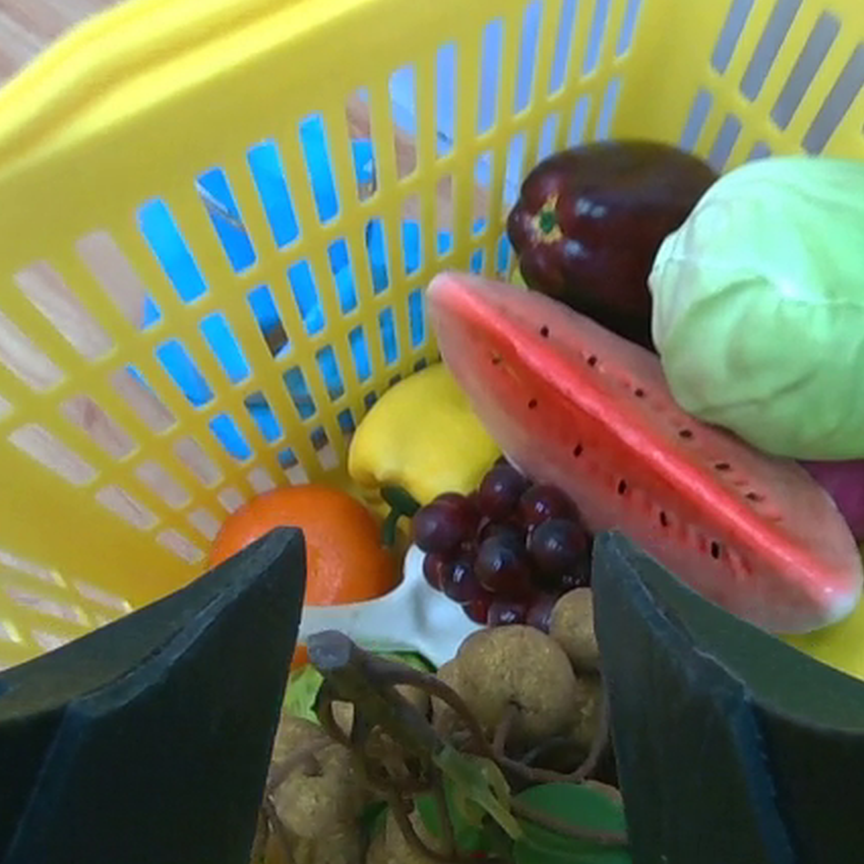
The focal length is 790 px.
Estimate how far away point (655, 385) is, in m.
0.26
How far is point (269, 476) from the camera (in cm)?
33.2
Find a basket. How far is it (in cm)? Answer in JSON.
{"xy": [131, 283], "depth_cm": 21.4}
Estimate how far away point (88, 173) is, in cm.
17.8
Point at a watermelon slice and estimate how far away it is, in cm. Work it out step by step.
Pixel: (574, 401)
Edges: (429, 292), (847, 613)
Span in pixels = √((847 − 429)² + (613 − 292)²) = 527 px
True span ≈ 15.0 cm
Distance from the camera = focal length × true span ÷ span in pixels = 790 × 15.0 ÷ 527 = 22.5 cm
